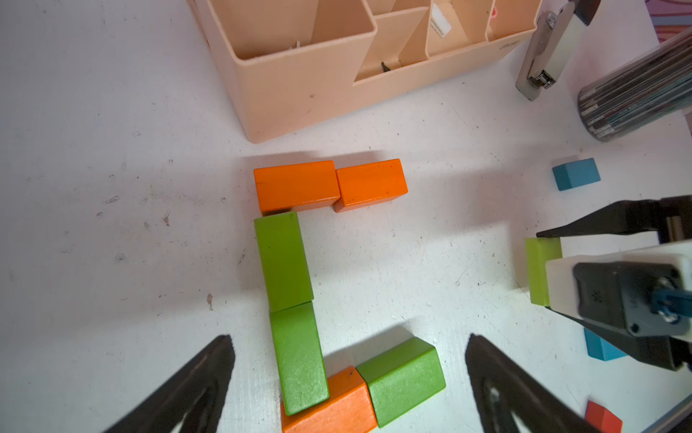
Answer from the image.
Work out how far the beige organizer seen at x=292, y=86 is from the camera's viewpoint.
0.146m.
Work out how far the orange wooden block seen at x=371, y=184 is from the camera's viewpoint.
0.190m.
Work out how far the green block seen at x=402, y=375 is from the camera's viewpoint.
0.174m.
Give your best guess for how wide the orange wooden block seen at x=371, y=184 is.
0.030m.
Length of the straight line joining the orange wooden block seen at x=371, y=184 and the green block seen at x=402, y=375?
0.133m.
